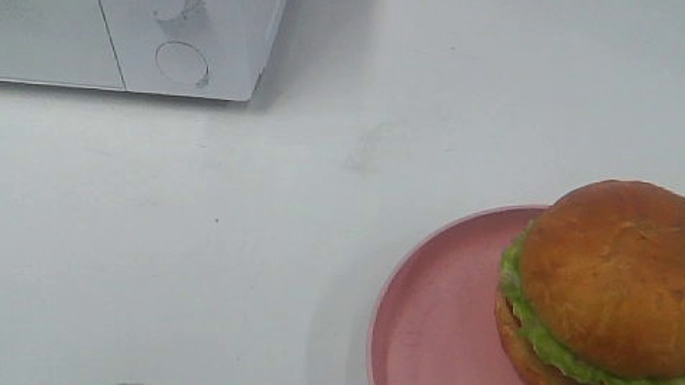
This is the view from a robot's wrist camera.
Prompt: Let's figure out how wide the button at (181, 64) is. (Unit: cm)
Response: The width of the button at (181, 64) is 3.5 centimeters.

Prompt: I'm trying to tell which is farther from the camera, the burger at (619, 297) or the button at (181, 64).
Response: Between the burger at (619, 297) and the button at (181, 64), the more distant from the lens is the button.

